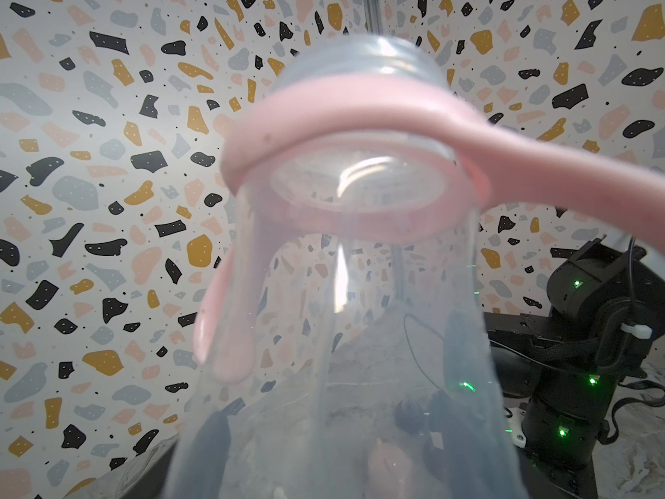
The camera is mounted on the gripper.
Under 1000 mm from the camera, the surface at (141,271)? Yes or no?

Yes

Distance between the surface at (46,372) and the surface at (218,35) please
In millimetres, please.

663 mm

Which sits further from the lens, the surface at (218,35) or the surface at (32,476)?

The surface at (218,35)

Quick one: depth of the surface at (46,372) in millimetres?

443 mm

